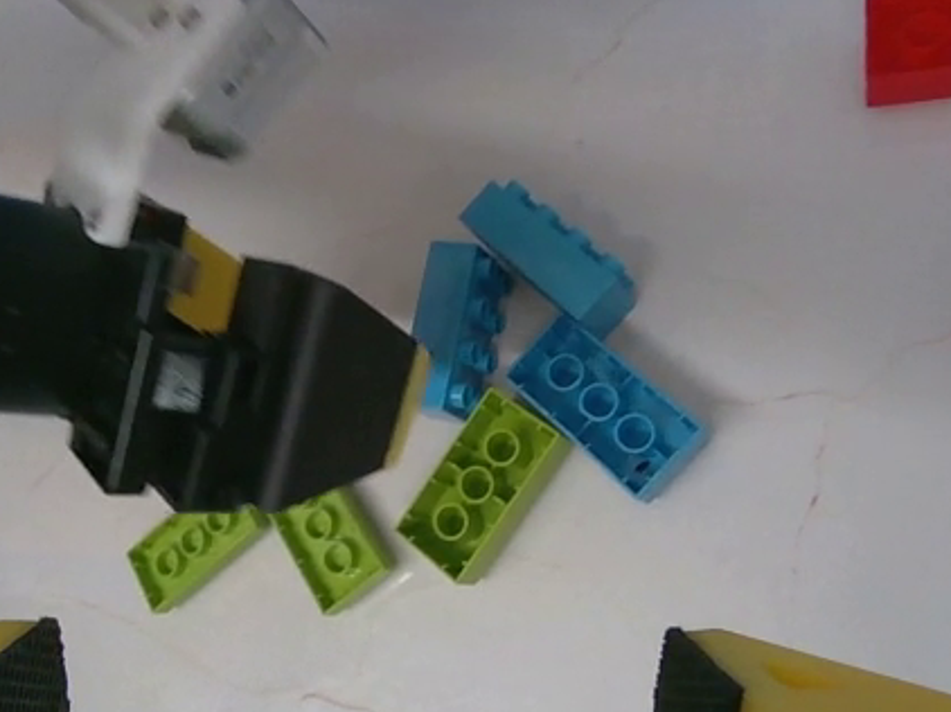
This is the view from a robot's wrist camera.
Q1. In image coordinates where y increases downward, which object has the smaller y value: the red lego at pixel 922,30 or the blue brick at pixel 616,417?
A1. the red lego

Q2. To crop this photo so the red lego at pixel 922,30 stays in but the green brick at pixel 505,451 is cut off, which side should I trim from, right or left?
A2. left

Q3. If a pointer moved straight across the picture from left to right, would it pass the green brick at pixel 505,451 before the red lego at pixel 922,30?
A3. yes

